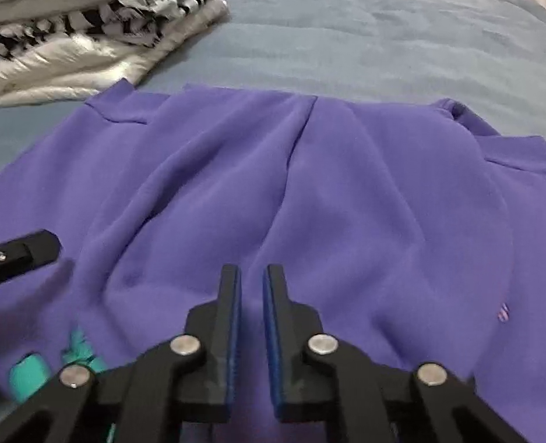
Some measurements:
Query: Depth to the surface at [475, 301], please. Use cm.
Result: about 14.1 cm
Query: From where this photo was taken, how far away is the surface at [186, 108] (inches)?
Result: about 9.8 in
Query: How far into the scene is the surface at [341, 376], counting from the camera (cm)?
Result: about 7.2 cm
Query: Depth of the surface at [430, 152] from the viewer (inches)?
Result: about 7.6 in
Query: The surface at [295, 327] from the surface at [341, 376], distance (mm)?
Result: about 25 mm
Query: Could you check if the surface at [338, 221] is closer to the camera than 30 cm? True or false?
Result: true
